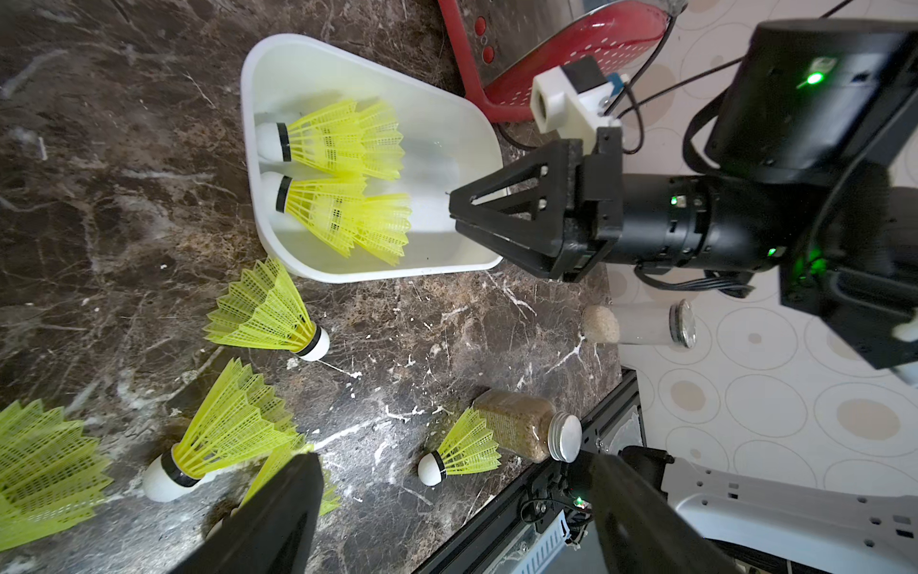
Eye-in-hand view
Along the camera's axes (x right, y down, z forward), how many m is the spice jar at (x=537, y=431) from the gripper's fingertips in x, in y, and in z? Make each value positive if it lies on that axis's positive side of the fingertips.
(0.083, 0.085, 0.224)
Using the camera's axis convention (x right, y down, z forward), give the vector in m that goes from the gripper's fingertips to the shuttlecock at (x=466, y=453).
(0.013, 0.106, 0.227)
